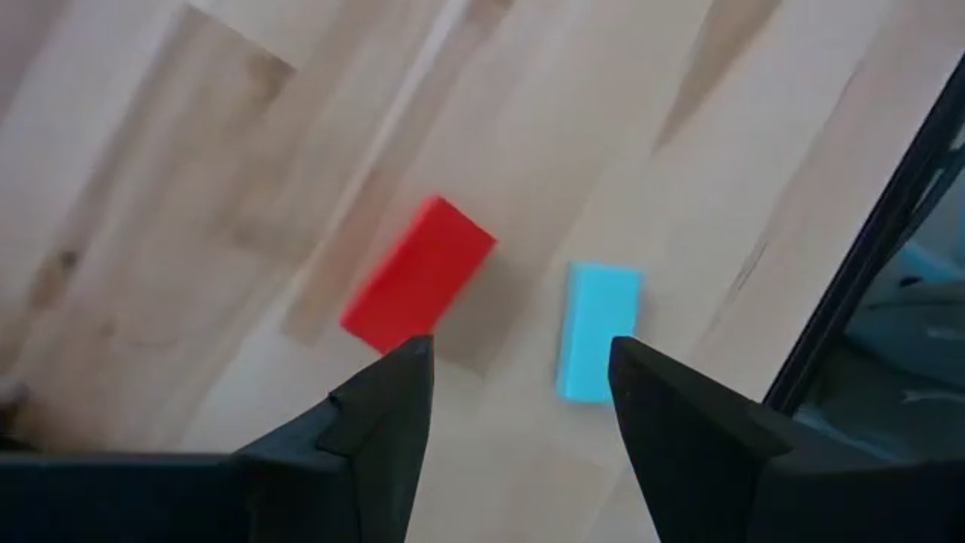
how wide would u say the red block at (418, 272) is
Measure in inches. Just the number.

1.2

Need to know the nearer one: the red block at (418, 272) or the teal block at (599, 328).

red block

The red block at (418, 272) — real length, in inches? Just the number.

2.4

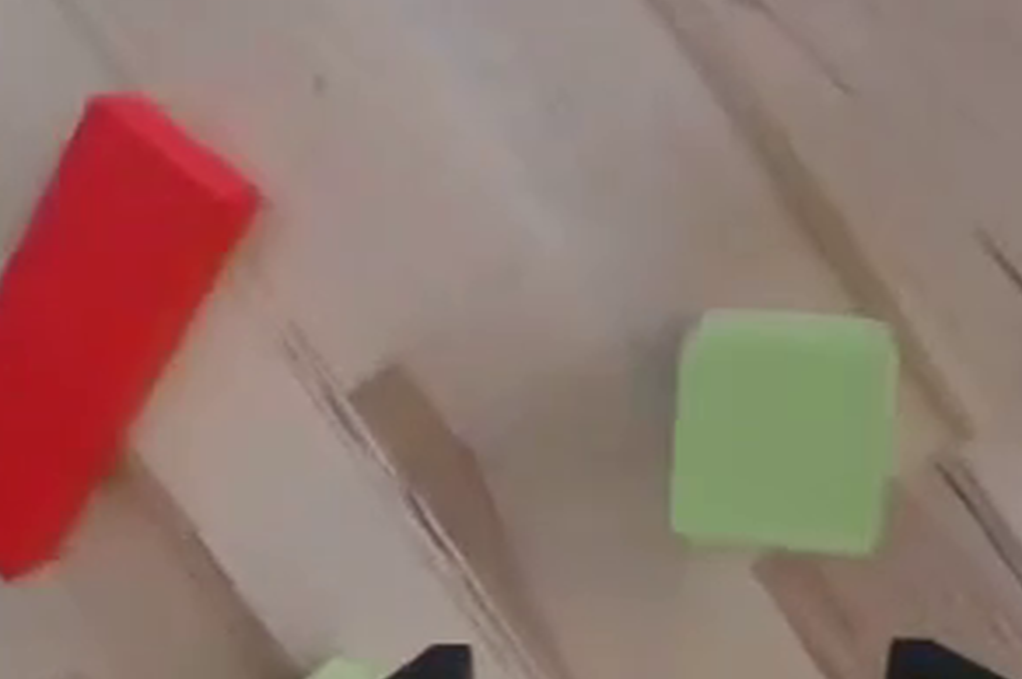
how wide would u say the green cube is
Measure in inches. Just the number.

1.2

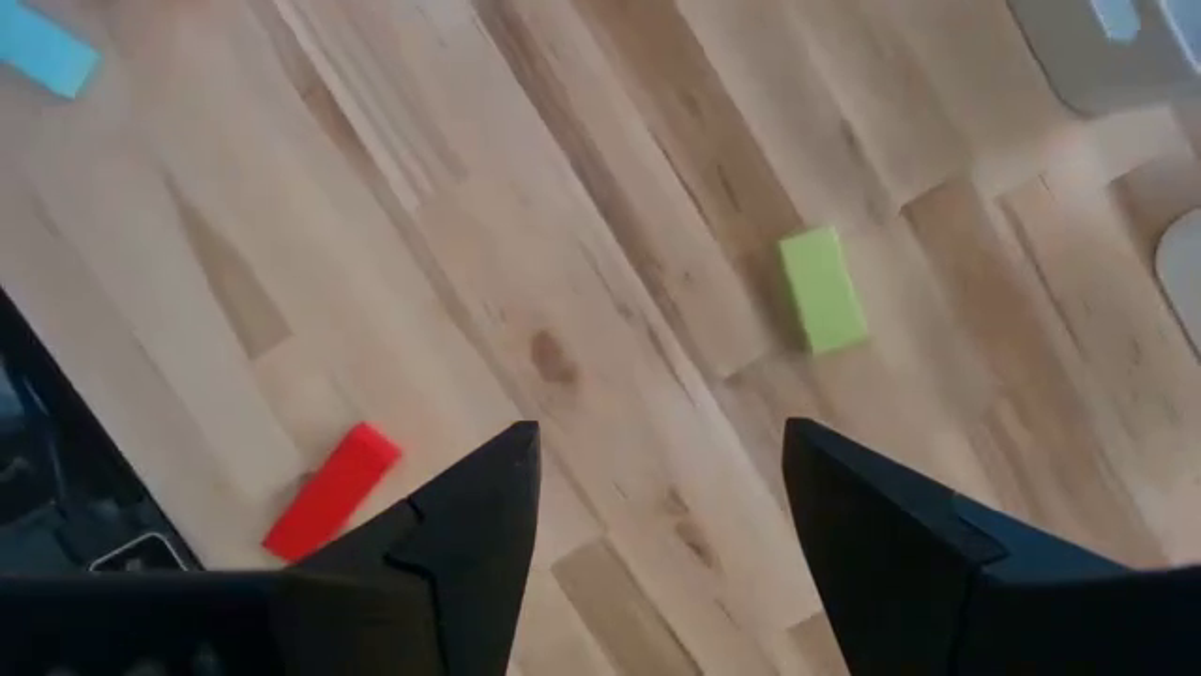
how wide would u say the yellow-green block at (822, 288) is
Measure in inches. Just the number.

1.2

